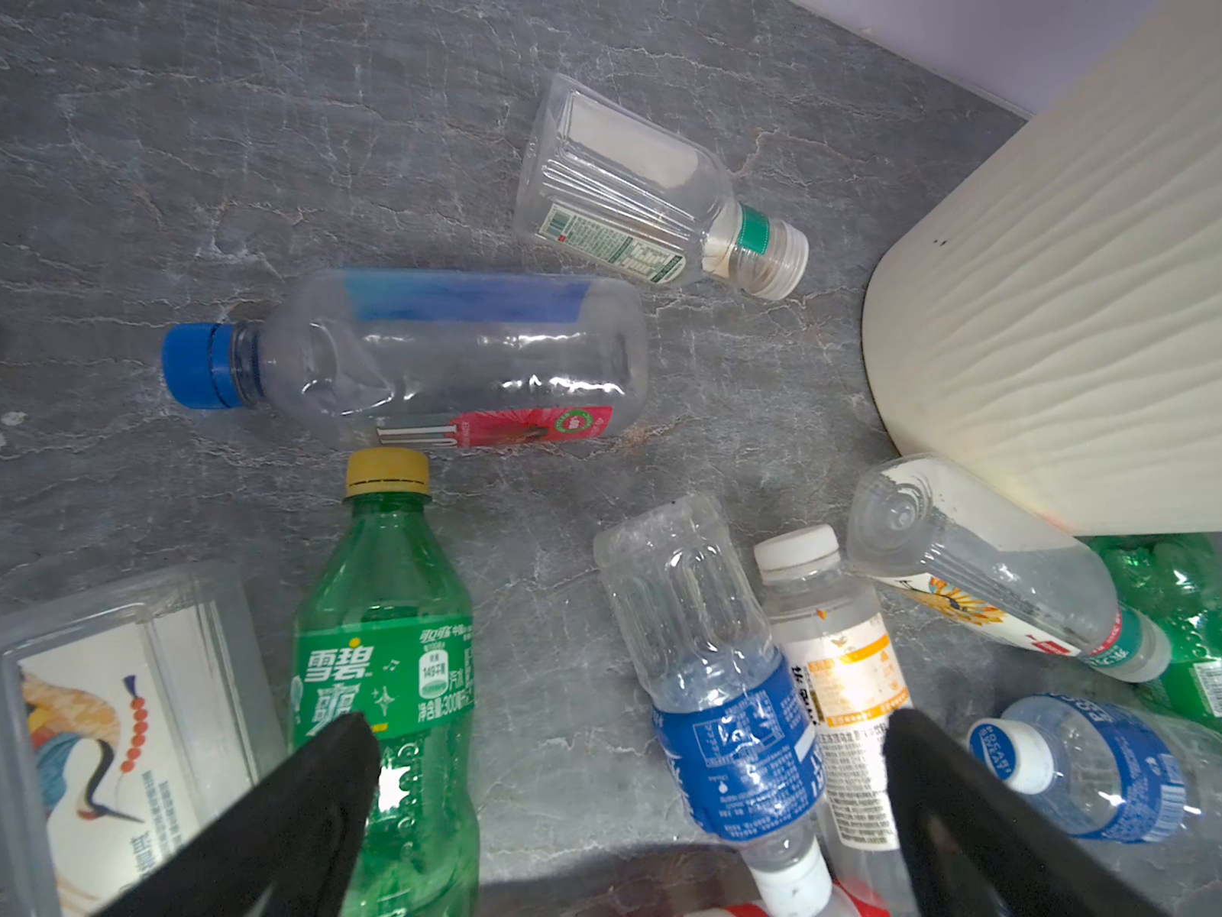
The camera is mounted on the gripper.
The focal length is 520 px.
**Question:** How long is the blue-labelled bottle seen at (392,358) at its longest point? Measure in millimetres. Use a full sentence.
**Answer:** End to end, the blue-labelled bottle seen at (392,358) spans about 179 mm.

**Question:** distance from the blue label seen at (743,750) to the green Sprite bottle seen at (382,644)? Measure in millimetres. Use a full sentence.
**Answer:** The actual distance between the blue label seen at (743,750) and the green Sprite bottle seen at (382,644) is close to 138 mm.

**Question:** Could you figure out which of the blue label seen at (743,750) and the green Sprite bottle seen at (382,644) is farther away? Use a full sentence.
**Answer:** Out of the blue label seen at (743,750) and the green Sprite bottle seen at (382,644), the one further from the camera is the blue label.

